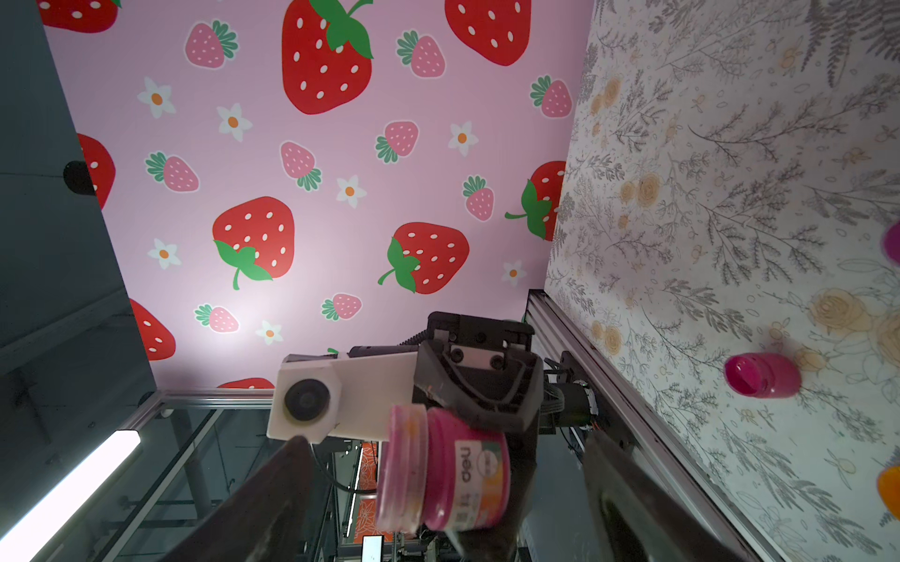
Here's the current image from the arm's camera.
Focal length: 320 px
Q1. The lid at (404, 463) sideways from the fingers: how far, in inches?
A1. left by 0.5 inches

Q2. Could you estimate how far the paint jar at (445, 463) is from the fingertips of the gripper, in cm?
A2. 0.5 centimetres

